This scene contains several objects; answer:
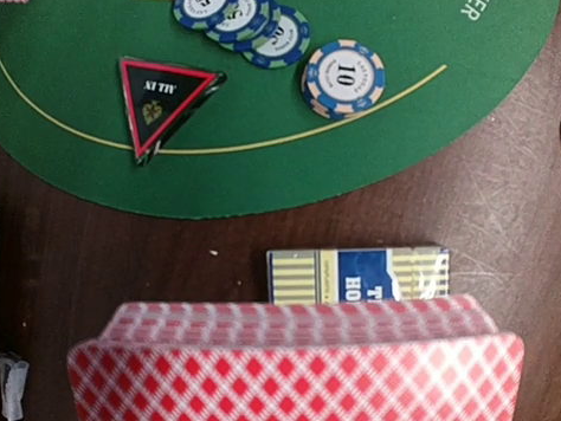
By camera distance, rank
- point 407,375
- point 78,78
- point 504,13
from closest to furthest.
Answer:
1. point 407,375
2. point 504,13
3. point 78,78

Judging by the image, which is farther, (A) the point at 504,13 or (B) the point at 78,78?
(B) the point at 78,78

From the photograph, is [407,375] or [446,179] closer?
[407,375]

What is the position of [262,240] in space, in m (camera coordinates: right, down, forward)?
(-0.010, 0.016, 0.213)

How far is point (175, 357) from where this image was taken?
0.150ft

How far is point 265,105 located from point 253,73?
0.066 ft

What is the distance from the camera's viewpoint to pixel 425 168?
204 mm

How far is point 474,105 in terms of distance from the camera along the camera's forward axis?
0.199 m

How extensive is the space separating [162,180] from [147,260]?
0.154ft

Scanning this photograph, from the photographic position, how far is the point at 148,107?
0.678 ft

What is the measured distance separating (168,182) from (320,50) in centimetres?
10.8

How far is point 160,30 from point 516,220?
0.774ft

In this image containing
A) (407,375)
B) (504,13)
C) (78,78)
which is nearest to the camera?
(407,375)

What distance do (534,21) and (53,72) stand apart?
307mm

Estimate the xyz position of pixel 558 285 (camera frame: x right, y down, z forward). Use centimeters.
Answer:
(16.6, 4.2, 19.5)

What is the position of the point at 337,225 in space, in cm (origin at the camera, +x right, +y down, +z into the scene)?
(3.0, 0.8, 20.9)

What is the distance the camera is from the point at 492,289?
0.657 ft

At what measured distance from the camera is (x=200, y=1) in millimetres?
205

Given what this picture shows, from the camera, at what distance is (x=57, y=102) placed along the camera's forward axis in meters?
0.225

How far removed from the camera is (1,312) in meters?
0.233

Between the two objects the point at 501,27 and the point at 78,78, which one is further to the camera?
the point at 78,78

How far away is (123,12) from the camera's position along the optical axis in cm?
22.0

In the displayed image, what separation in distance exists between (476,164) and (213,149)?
0.145m
